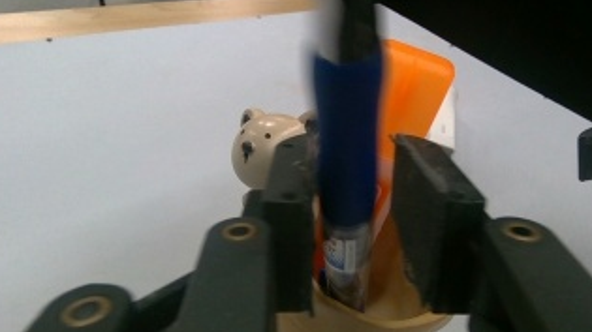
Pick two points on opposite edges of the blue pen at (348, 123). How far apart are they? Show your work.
Actual size: about 1.2 cm
Edges: (318, 123), (376, 123)
Size in the image = 376 - 318 = 58 px
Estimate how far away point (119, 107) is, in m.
0.274
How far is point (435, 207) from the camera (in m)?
0.079
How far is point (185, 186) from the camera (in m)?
0.232
